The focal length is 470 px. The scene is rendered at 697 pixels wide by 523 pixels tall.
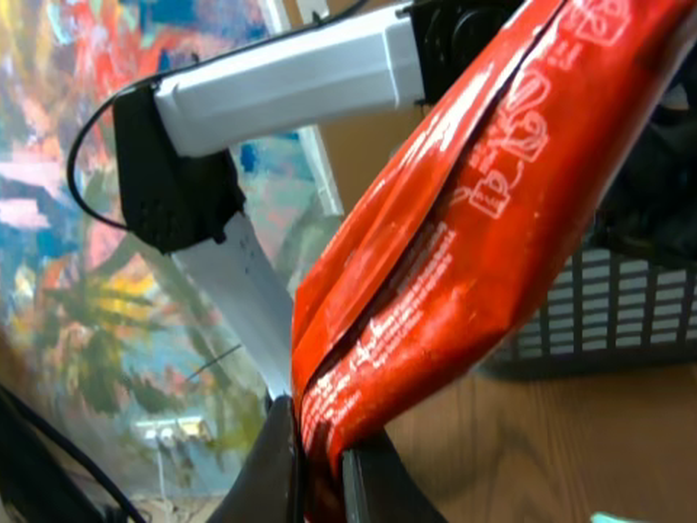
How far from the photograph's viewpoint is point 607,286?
530mm

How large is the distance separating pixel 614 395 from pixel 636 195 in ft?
1.21

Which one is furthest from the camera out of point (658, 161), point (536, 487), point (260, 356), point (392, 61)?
point (536, 487)

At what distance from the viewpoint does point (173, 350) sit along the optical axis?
1.26m

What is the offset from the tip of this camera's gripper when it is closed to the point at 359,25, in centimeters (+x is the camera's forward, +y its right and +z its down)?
(17.8, 1.4, -17.1)

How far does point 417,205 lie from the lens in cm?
7.4

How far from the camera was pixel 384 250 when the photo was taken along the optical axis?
77mm

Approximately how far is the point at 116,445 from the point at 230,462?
0.38 metres

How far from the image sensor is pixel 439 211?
7.3 cm

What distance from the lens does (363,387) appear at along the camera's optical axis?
7.5 centimetres

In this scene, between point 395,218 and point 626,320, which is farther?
point 626,320

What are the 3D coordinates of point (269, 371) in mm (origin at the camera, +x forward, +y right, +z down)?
(436, -75, 102)

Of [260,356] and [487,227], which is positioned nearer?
[487,227]

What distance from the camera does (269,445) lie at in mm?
72

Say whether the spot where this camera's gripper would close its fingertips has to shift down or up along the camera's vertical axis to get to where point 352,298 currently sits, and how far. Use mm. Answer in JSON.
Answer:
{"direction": "up", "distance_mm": 28}

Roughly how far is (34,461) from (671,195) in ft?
1.20

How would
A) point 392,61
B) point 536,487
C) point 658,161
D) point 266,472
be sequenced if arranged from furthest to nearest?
point 536,487, point 658,161, point 392,61, point 266,472

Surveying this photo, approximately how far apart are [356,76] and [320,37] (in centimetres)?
3.2

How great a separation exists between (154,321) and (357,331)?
125.9cm

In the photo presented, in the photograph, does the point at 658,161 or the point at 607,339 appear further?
the point at 607,339

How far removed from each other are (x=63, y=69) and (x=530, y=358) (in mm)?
994

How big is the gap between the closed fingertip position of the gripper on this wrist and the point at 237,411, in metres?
1.37

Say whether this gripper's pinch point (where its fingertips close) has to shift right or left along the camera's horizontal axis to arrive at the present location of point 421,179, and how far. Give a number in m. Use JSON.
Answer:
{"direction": "right", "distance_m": 0.019}

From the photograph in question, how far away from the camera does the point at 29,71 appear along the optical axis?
903 millimetres

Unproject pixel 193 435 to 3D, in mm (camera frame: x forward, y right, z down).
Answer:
(1427, -482, 540)

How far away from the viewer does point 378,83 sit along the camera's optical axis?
0.28 metres

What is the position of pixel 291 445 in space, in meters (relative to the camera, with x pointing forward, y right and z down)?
(0.072, -0.009, 0.028)
